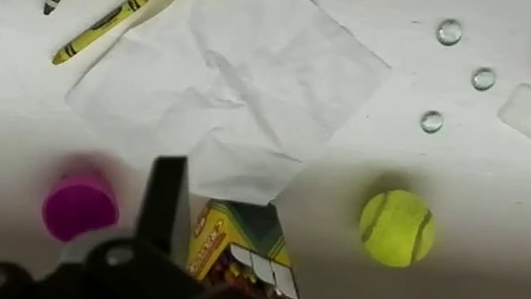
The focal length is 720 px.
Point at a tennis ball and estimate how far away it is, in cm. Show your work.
Location: (396, 229)
Endpoints: (396, 189), (396, 267)
Size in pixels = 267 - 189 = 78 px
True size ≈ 6.9 cm
Depth = focal length · true size / size in pixels = 720 · 6.9 / 78 = 63.7 cm
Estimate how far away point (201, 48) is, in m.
0.556
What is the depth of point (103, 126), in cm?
57.9
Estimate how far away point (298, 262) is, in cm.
66.0
